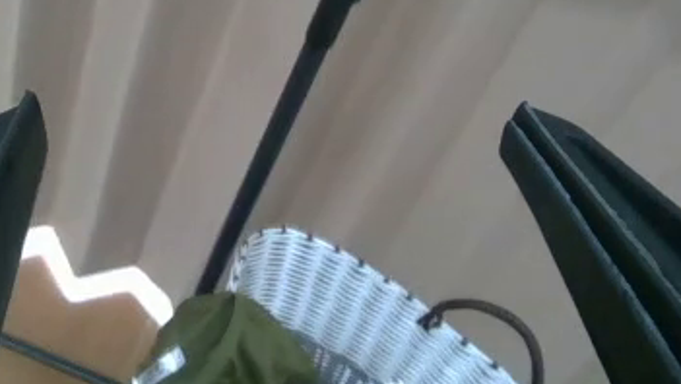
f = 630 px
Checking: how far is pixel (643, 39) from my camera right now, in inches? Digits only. 32.7
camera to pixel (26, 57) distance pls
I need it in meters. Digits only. 0.812
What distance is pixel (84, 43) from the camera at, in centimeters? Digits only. 80.6
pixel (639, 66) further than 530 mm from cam yes
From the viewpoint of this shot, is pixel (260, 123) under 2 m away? yes
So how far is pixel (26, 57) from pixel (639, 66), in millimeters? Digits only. 804
